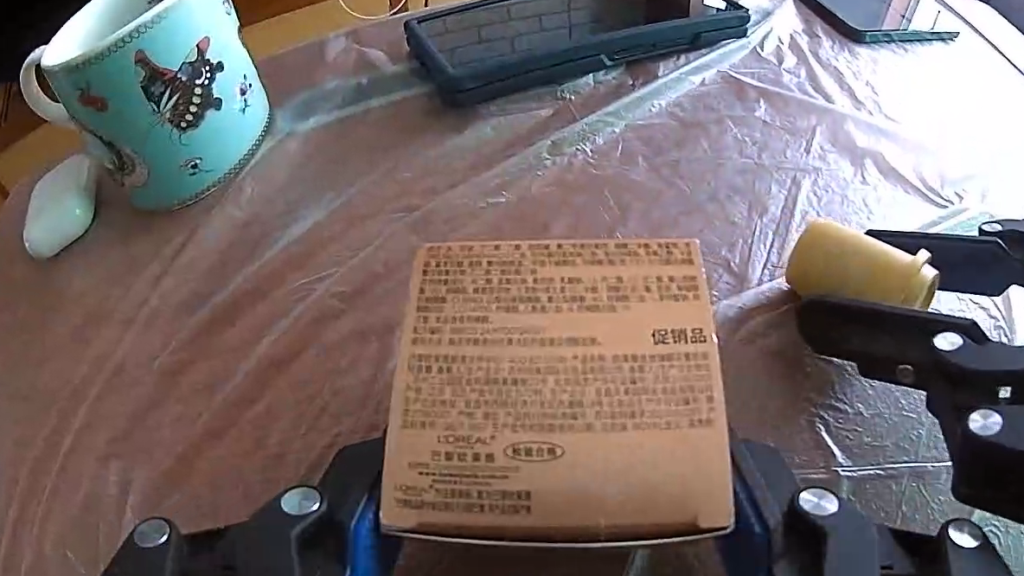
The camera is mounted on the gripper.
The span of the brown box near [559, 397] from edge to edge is 0.056m.
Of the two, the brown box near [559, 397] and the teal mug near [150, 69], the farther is the teal mug.
